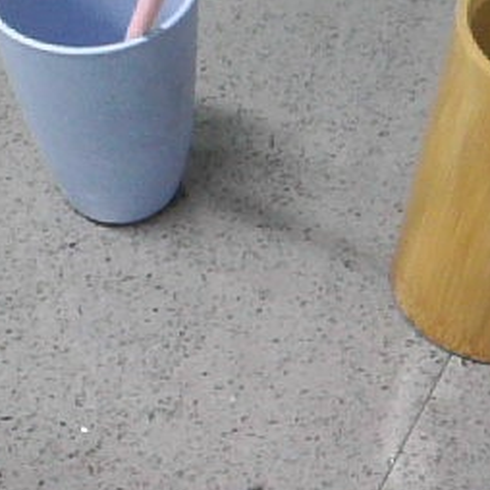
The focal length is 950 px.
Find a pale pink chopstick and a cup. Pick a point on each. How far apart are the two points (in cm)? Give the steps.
Pale pink chopstick: at (141, 20), depth ≈ 32.2 cm
Cup: at (108, 101), depth ≈ 34.2 cm
Difference in the image plane ≈ 2.6 cm
Depth difference = 34.2 − 32.2 = 2.0 cm
Distance = √(difference in the image plane² + depth difference²) = √(2.6² + 2.0²) = 3.3 cm
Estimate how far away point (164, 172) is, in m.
0.397
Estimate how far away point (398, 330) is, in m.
0.387
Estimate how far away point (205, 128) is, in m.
0.453
